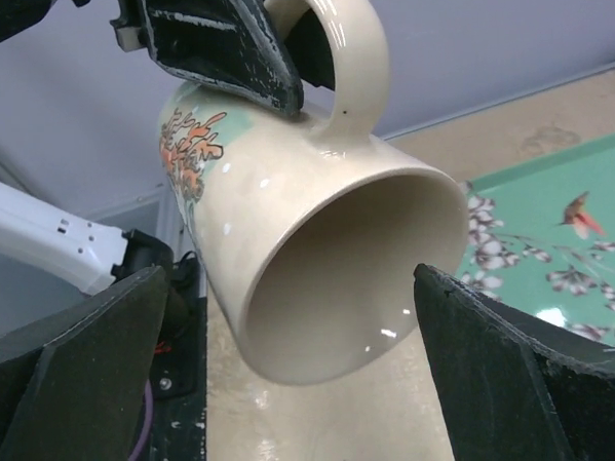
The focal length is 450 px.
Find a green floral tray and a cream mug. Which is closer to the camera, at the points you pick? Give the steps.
Green floral tray: at (591, 253), depth ≈ 47.8 cm
Cream mug: at (268, 220), depth ≈ 12.5 cm
Depths: 12.5 < 47.8
Closer: cream mug
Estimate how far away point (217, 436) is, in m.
0.479
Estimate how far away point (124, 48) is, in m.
0.193
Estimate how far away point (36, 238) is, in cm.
42.2
